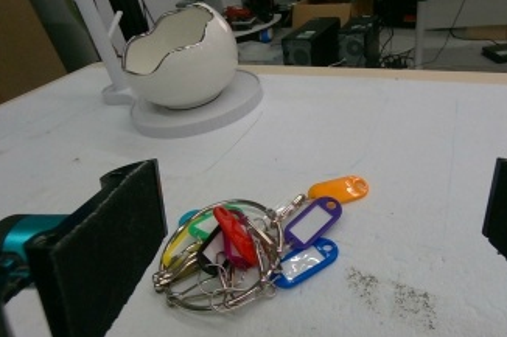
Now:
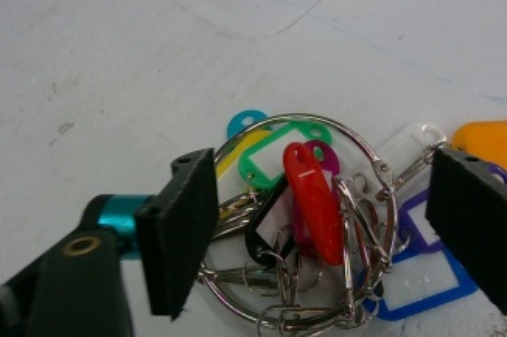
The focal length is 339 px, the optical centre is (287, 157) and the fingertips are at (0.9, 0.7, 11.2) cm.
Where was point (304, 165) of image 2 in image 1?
[227, 216]
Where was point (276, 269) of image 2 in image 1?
[218, 275]
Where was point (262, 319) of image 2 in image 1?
[213, 305]
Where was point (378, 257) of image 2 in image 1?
[274, 250]
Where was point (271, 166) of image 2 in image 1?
[208, 227]
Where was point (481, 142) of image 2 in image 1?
[322, 192]
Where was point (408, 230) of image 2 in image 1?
[291, 238]
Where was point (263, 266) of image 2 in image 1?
[210, 275]
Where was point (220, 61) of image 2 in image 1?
[168, 192]
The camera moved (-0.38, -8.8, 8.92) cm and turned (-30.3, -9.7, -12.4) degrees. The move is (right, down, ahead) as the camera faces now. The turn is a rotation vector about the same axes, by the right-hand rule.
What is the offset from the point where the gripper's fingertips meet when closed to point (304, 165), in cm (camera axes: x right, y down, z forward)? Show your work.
Match in image 1: (227, 216)
Lens distortion: small
Without the rotation = (227, 216) rotated by (30.3, 9.7, 12.4) degrees = (293, 23)
Parallax in y = 23 - 165 = -142 px
Pixels from centre = 23 - 157 = -134 px
Depth = (focal length * move down - pixels from centre * move ahead) / parallax = (339 * (-8.8) - (-134) * 8.92) / (-142) = (-2983.2 - (-1195.28)) / (-142) = -1787.92 / (-142) = 12.6 cm
Right of the camera = (x - centre x) * depth / focal length = (304 - 287) * 12.6 / 339 = 0.6 cm
Down from the camera = (y - centre y) * depth / focal length = (165 - 157) * 12.6 / 339 = 0.3 cm
Offset = (right, down, depth) - fingertips = (0.6, 0.3, 12.6) - (0.9, 0.7, 11.2) = (-0.3, -0.4, 1.4) cm
Is that point where the fingertips would close? maybe
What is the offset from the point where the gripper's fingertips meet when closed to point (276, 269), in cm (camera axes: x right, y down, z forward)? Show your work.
Match in image 1: (218, 275)
Lens distortion: small
Without the rotation = (218, 275) rotated by (30.3, 9.7, 12.4) degrees = (275, 80)
Parallax in y = 80 - 269 = -189 px
Pixels from centre = 80 - 157 = -77 px
Depth = (focal length * move down - pixels from centre * move ahead) / parallax = (339 * (-8.8) - (-77) * 8.92) / (-189) = (-2983.2 - (-686.84)) / (-189) = -2296.36 / (-189) = 12.2 cm
Right of the camera = (x - centre x) * depth / focal length = (276 - 287) * 12.2 / 339 = -0.4 cm
Down from the camera = (y - centre y) * depth / focal length = (269 - 157) * 12.2 / 339 = 4.0 cm
Offset = (right, down, depth) - fingertips = (-0.4, 4.0, 12.2) - (0.9, 0.7, 11.2) = (-1.3, 3.3, 1.0) cm
Is that point where the fingertips would close? no
